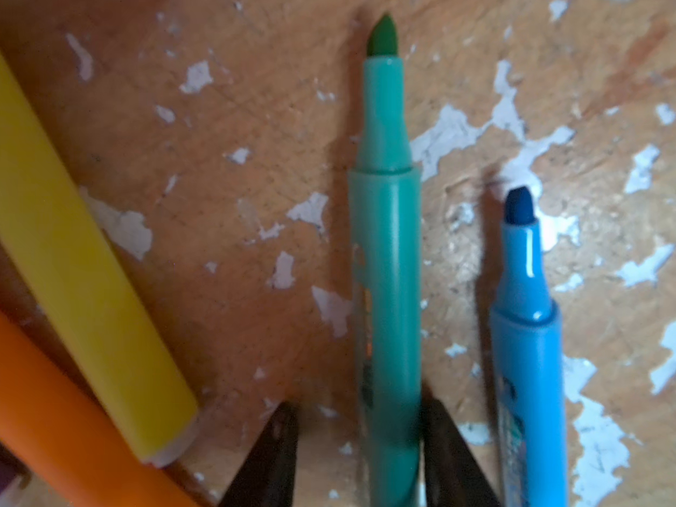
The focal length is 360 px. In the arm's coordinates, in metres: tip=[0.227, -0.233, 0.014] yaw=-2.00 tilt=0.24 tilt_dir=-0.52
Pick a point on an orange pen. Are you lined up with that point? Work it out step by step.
Orange pen: at (2, 362)
Spot straight below the gripper: (351, 420)
Offset right in the image ≈ -0.080 m
Offset up in the image ≈ 0.023 m
Image right, in the arm's axes = (cos(yaw), sin(yaw)) = (cos(-2.00), sin(-2.00)) = (-0.416, -0.909)
Image up, in the arm's axes = (-sin(yaw), cos(yaw)) = (0.909, -0.416)
Move = offset right * image right + offset up * image up = -0.080 * (-0.416, -0.909) + 0.023 * (0.909, -0.416) = (0.054, 0.063) m
Goal = tip + move = (0.227, -0.233) + (0.054, 0.063) = (0.281, -0.170) m
Length of the move = sqrt(0.054^2 + 0.063^2) = 0.083 m
Lined up (within 0.02 m)? 0.083 >= 0.02, so no
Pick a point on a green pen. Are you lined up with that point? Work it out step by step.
Green pen: at (383, 178)
Spot straight below the gripper: (351, 420)
Offset right in the image ≈ 0.005 m
Offset up in the image ≈ 0.062 m
Image right, in the arm's axes = (cos(yaw), sin(yaw)) = (cos(-2.00), sin(-2.00)) = (-0.416, -0.909)
Image up, in the arm's axes = (-sin(yaw), cos(yaw)) = (0.909, -0.416)
Move = offset right * image right + offset up * image up = 0.005 * (-0.416, -0.909) + 0.062 * (0.909, -0.416) = (0.054, -0.030) m
Goal = tip + move = (0.227, -0.233) + (0.054, -0.030) = (0.281, -0.263) m
Length of the move = sqrt(0.054^2 + (-0.030)^2) = 0.062 m
Lined up (within 0.02 m)? 0.062 >= 0.02, so no
